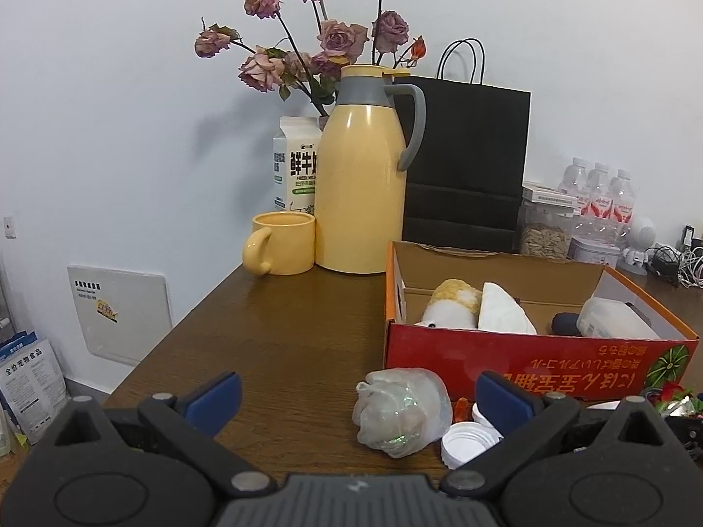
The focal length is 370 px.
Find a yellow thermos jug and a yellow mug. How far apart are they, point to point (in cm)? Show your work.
Yellow thermos jug: at (365, 157), depth ≈ 48.9 cm
Yellow mug: at (281, 244), depth ≈ 51.4 cm
Offset across the image ≈ 16.9 cm
Depth offset = 51.4 - 48.9 = 2.5 cm
Total distance = √(offset across the image² + depth offset²) = √(16.9² + 2.5²) = 17.1 cm
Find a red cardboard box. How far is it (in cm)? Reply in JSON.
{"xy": [587, 368], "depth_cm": 26.4}
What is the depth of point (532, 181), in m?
0.710
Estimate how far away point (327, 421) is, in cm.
26.5
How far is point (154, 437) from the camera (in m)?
0.076
